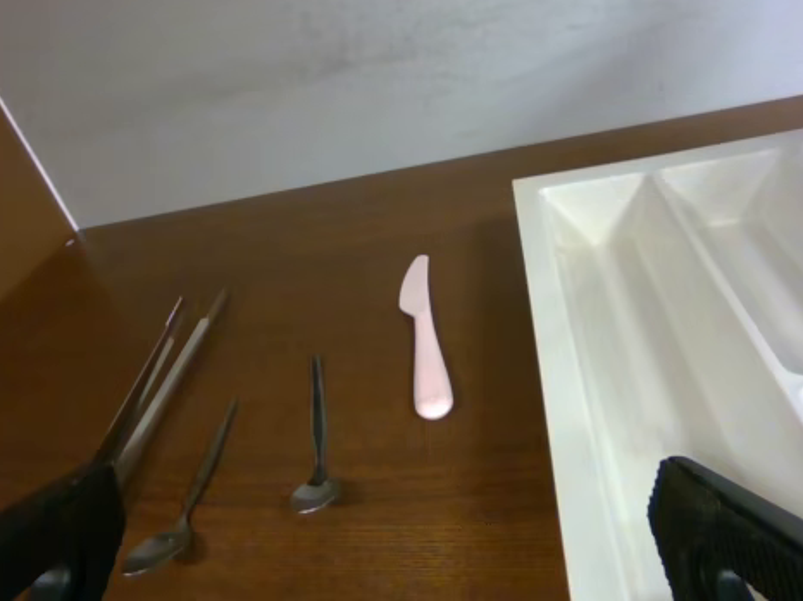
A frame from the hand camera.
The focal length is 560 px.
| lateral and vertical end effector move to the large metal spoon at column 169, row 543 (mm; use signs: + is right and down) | (-112, +167) |
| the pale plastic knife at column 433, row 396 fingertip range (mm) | 223 |
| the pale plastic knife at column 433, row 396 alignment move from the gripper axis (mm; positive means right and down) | (+24, +120) |
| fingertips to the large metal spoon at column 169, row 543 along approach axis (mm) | 127 |
